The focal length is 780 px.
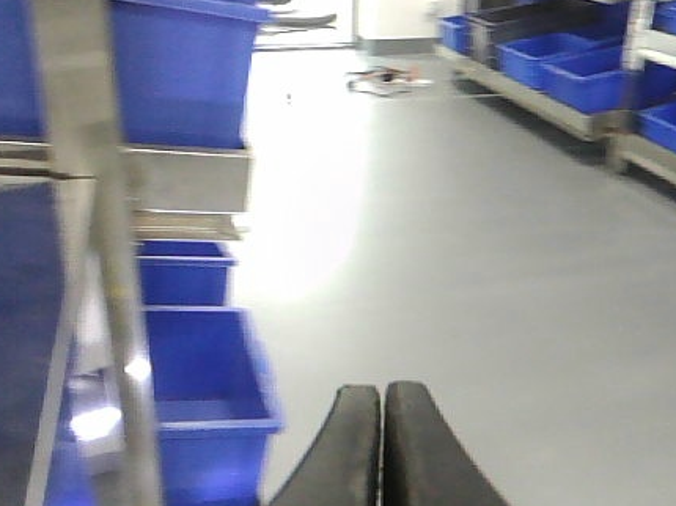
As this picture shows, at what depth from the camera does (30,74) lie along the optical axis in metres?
0.801

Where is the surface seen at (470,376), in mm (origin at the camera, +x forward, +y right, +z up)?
(1866, 322, -299)

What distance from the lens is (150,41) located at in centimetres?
81.3

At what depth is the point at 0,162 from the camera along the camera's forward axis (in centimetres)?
77.7

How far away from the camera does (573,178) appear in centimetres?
309.1

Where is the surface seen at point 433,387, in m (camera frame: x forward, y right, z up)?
(1.820, 0.224, -0.317)

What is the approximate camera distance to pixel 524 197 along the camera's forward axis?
2937 millimetres

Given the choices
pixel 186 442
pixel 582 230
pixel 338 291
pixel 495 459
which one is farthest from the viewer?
pixel 582 230

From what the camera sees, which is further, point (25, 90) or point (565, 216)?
point (565, 216)

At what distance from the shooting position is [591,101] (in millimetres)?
3095

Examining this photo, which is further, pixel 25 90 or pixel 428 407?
pixel 25 90

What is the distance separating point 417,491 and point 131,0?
777 mm

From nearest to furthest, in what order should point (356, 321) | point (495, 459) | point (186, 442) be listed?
point (186, 442) < point (495, 459) < point (356, 321)

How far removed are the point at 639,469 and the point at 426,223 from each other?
136.2 centimetres

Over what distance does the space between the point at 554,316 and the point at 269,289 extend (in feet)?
2.712

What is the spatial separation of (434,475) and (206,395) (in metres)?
1.396

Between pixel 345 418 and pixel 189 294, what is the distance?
4.869 feet

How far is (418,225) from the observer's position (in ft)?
8.972

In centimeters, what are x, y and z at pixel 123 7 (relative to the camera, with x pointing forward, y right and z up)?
(79.0, -21.3, 24.6)

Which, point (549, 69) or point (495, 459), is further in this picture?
point (549, 69)

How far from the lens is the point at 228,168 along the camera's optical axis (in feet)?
2.774

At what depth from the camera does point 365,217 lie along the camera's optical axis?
2804mm

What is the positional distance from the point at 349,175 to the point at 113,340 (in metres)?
2.415
